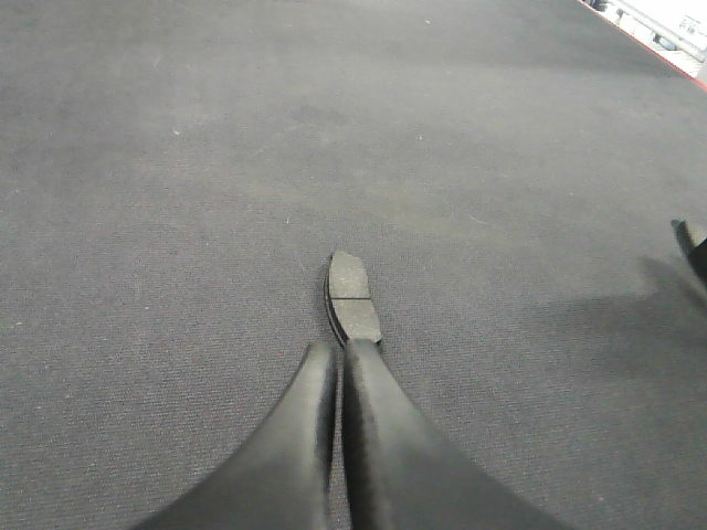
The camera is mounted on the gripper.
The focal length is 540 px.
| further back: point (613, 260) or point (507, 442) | point (613, 260) |
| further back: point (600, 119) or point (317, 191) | point (600, 119) |
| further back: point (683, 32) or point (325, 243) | point (683, 32) |
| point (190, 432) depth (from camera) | 33.5 cm |
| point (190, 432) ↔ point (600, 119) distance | 70.8 cm |
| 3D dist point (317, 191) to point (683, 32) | 93.4 cm |
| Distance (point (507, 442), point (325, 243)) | 21.7 cm |
